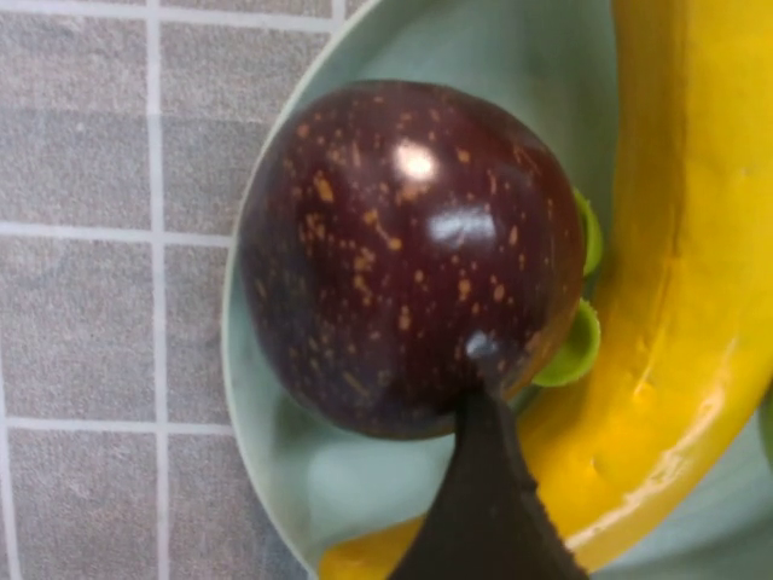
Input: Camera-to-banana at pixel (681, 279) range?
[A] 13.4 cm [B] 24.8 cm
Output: [A] 13.4 cm
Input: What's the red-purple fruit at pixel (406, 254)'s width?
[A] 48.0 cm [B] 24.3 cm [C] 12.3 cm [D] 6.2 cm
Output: [D] 6.2 cm
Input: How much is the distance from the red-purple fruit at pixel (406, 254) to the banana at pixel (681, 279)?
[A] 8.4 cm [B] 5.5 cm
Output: [B] 5.5 cm
